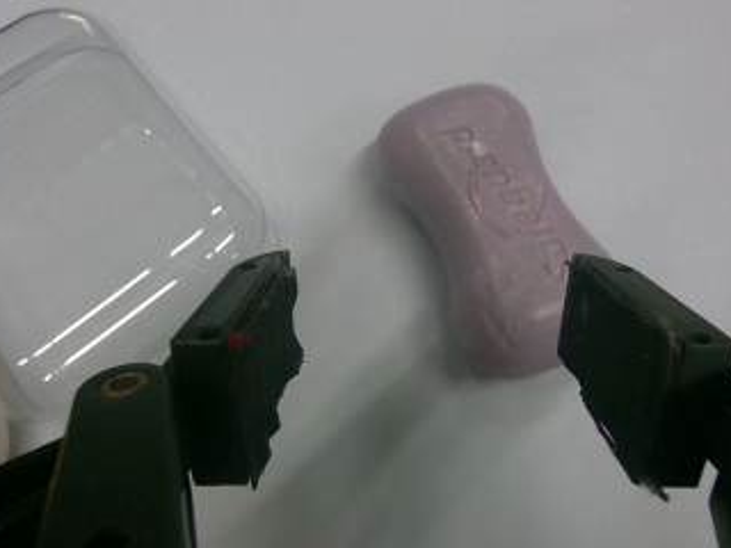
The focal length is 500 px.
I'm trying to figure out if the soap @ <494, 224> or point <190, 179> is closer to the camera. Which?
the soap @ <494, 224>
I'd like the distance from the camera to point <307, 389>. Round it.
~0.16 m
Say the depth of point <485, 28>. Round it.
~0.20 m
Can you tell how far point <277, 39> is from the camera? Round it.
~0.20 m
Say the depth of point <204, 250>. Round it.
~0.17 m
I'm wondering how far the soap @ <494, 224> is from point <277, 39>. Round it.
~0.13 m
